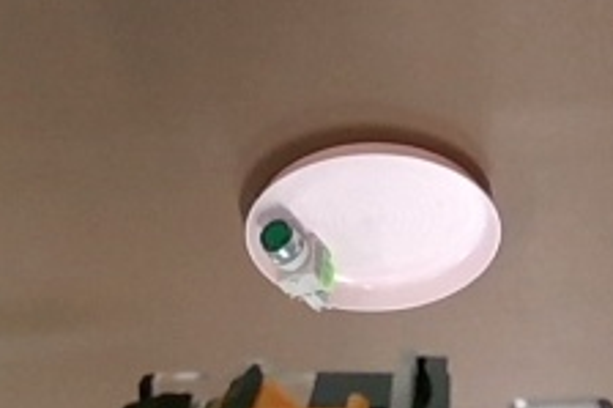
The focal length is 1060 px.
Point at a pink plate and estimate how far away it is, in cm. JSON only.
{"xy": [409, 223], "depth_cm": 76.1}
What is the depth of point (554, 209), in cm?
77.9
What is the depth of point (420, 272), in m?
0.805
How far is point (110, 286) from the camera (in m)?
0.821
